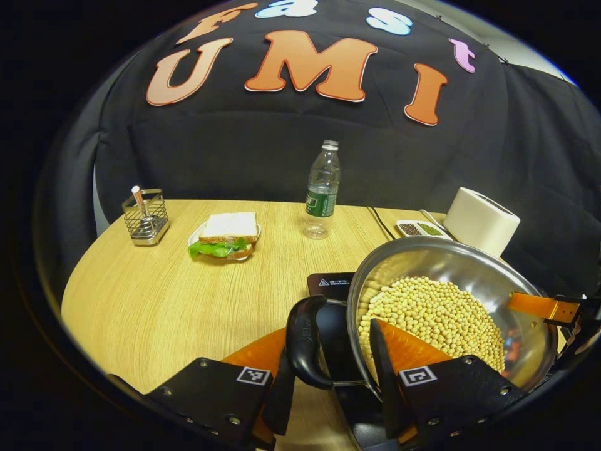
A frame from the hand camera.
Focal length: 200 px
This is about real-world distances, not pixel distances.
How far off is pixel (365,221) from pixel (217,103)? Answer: Just about 61.5 centimetres.
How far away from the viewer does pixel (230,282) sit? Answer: Pixel (230,282) sits about 28.5 centimetres away.
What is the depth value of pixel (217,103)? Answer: The camera is 47.4 centimetres from pixel (217,103).
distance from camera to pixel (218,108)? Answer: It's 48.4 centimetres away.
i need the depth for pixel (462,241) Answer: 42.8 centimetres or so.
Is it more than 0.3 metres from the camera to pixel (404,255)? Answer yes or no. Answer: no
